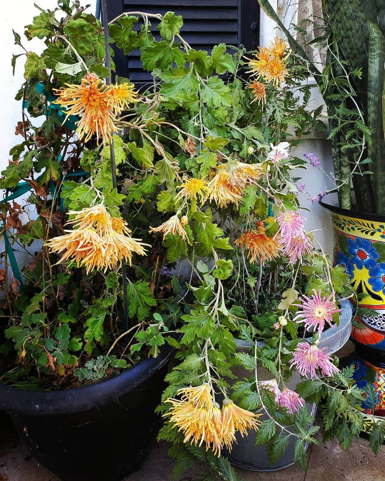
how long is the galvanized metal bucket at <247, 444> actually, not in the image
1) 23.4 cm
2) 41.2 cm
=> 2) 41.2 cm
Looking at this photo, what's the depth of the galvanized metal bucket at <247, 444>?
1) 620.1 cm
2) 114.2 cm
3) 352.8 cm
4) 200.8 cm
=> 2) 114.2 cm
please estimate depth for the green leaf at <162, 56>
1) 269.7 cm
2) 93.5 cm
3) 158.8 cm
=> 2) 93.5 cm
